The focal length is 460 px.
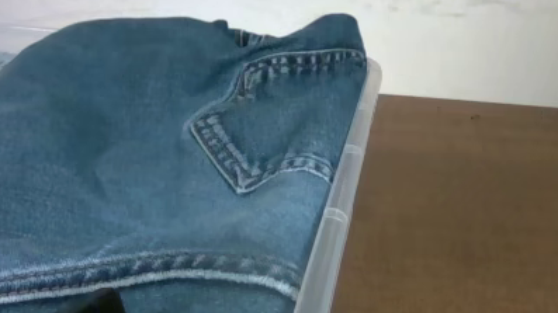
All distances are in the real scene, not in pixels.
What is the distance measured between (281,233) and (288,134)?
7.3 centimetres

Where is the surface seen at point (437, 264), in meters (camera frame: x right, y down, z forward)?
(0.121, 0.082, 0.334)

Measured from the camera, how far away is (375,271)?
1.091ft

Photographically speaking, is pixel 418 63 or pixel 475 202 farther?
pixel 418 63

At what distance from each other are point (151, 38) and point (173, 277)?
20.9 centimetres

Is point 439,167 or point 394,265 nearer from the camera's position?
point 394,265

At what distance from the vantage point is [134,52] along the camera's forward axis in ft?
1.025

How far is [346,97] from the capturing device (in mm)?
252

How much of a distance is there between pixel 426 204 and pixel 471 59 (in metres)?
0.261

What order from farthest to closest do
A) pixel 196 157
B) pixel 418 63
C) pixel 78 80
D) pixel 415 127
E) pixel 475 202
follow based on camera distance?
1. pixel 418 63
2. pixel 415 127
3. pixel 475 202
4. pixel 78 80
5. pixel 196 157

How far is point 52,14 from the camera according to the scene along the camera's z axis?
0.654 metres

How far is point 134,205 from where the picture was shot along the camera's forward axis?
0.695ft

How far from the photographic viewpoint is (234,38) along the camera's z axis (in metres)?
0.319

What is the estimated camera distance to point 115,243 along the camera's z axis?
16.6 centimetres

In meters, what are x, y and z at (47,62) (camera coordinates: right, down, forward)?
(-0.150, -0.062, 0.320)

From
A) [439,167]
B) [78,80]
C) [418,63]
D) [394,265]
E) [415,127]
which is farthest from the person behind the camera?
[418,63]

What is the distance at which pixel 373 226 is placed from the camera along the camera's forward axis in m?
0.376

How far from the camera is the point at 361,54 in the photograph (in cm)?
29.2

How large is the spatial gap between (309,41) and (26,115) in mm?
164

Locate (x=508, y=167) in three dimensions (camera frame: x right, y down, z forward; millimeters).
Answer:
(238, 12, 446)

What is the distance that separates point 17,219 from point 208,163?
0.081 meters

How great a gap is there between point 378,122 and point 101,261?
425 mm

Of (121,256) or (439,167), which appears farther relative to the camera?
(439,167)
